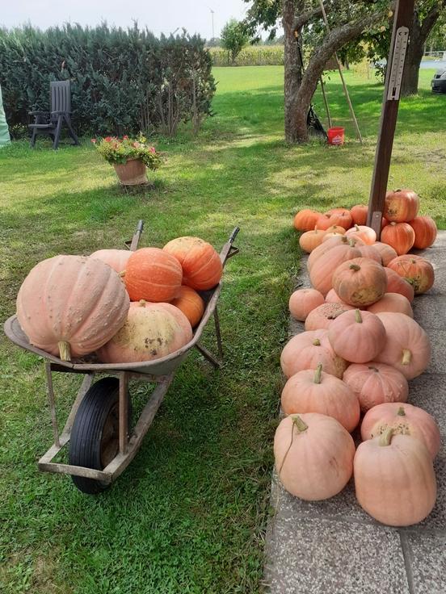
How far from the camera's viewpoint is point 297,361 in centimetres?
240

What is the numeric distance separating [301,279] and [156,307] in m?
2.12

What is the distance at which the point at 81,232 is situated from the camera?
5461 mm

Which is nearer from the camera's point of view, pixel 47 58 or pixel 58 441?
pixel 58 441

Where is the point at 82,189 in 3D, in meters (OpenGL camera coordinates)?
(-2.30, 1.76, -7.32)

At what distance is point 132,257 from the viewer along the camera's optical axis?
231cm

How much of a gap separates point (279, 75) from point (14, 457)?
31.3 m

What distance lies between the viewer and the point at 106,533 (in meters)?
1.93

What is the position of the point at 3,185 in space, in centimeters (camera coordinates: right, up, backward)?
(-381, 194, -780)

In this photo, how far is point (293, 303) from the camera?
3.17 metres

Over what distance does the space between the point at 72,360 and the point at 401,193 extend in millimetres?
3354

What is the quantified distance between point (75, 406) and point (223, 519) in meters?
0.88

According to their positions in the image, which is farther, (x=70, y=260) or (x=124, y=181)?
(x=124, y=181)

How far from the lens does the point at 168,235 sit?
518cm

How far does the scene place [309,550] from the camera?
1717 mm

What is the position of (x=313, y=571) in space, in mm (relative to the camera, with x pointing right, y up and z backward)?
(332, -1006, -1645)

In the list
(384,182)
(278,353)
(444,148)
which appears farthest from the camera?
(444,148)

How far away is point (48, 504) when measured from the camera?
2.08m

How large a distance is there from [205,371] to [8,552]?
1.46 m

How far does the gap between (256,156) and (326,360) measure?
7389mm

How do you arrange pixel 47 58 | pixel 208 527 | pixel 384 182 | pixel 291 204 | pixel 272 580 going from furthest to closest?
pixel 47 58 → pixel 291 204 → pixel 384 182 → pixel 208 527 → pixel 272 580

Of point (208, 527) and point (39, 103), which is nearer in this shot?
point (208, 527)

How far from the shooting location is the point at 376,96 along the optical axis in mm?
16016
